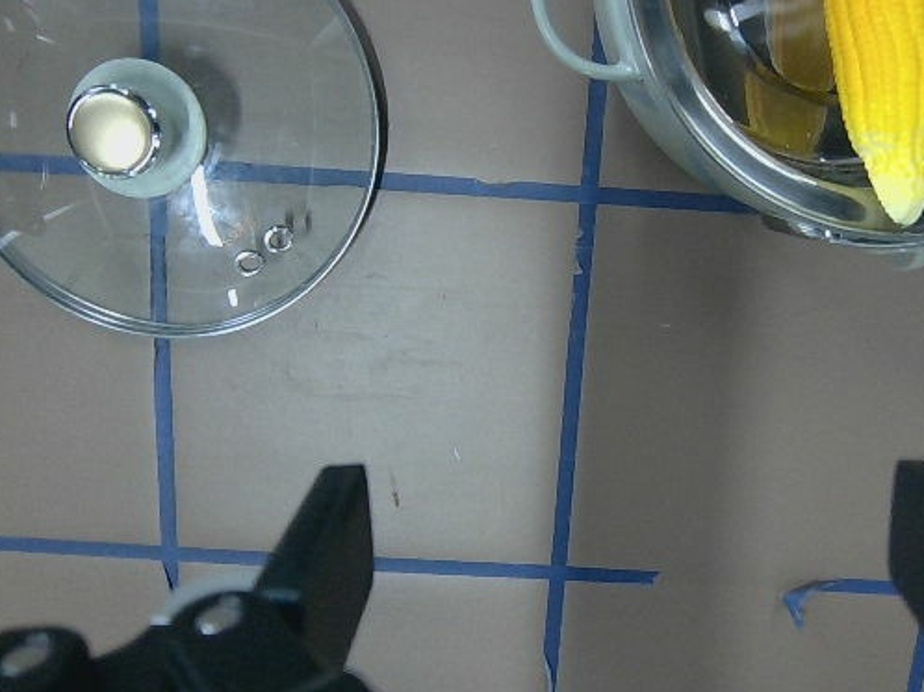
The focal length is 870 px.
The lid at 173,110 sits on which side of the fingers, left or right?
left

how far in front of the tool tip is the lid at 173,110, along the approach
28.4 cm

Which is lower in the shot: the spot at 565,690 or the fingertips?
the spot at 565,690

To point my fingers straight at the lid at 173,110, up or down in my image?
up

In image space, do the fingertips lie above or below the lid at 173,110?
below

